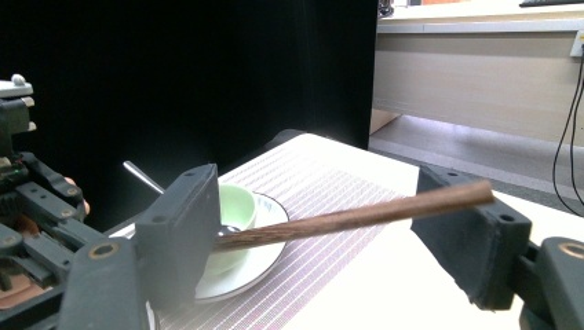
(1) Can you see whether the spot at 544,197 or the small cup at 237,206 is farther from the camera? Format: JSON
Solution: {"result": "spot at 544,197"}
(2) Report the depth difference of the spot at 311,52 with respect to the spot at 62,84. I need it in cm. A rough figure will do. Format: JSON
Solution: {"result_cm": 48}
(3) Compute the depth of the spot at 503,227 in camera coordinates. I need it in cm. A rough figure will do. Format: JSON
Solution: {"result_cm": 6}
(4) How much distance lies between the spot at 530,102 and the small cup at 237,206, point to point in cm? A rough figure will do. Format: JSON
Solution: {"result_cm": 136}
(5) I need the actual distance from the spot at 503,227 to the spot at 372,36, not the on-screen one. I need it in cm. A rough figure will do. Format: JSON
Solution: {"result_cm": 132}
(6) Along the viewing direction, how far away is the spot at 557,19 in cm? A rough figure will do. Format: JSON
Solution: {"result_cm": 104}
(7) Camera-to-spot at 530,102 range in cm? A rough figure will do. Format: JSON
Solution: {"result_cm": 121}
